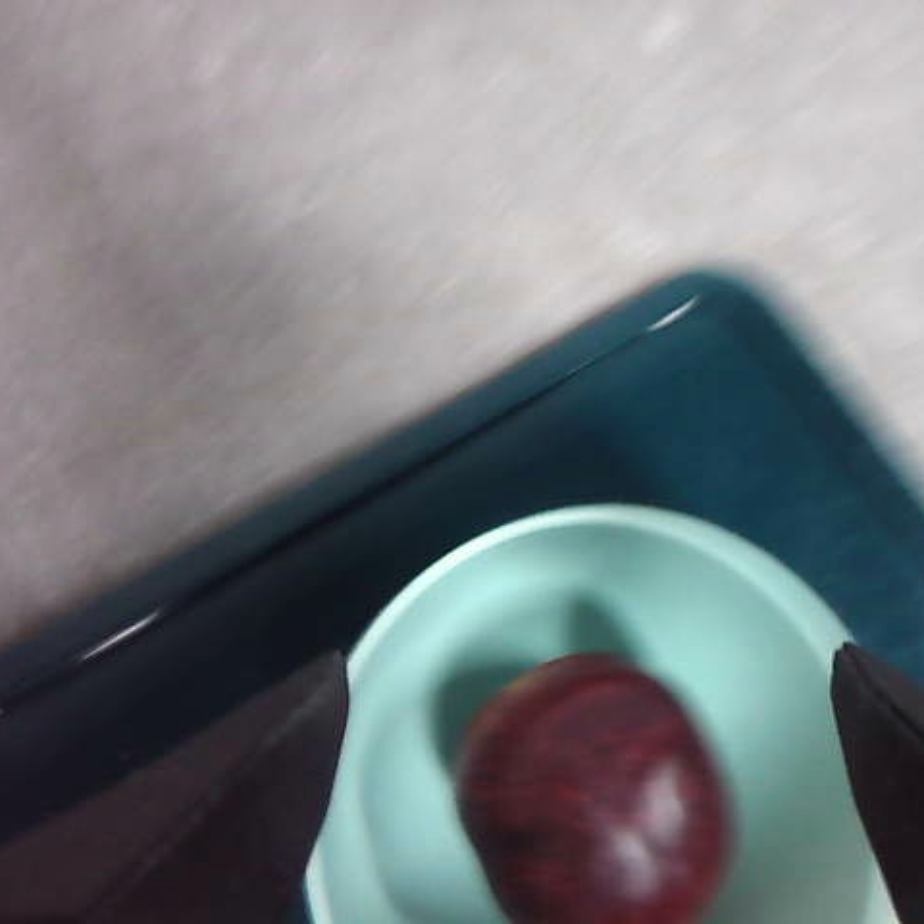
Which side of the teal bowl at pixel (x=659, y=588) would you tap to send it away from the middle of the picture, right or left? Left.
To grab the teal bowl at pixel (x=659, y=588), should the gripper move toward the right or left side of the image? Right.
